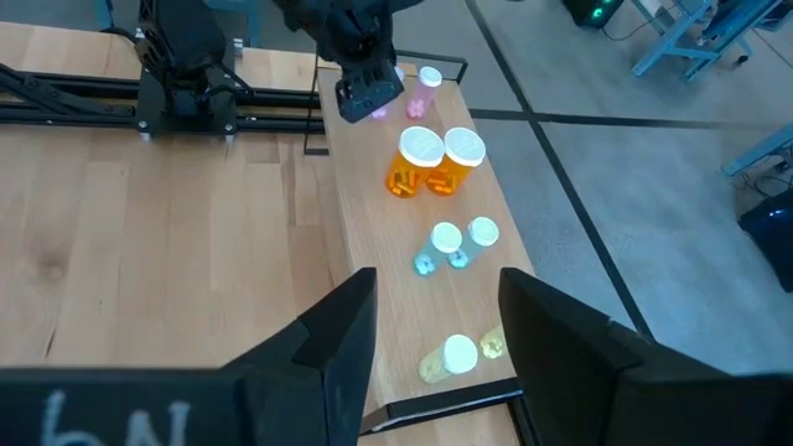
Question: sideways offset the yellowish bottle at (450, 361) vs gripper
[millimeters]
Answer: 28 right

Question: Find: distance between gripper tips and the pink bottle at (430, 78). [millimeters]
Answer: 397

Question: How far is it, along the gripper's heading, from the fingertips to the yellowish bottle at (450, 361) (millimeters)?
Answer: 139

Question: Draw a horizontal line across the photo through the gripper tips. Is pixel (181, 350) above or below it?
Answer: below

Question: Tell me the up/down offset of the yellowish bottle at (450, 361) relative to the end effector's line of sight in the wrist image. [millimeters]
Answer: 141 down

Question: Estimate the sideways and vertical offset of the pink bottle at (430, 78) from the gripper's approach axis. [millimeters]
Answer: 28 right; 46 up

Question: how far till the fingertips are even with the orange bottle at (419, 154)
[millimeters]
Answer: 287

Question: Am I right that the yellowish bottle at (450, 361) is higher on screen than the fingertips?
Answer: no

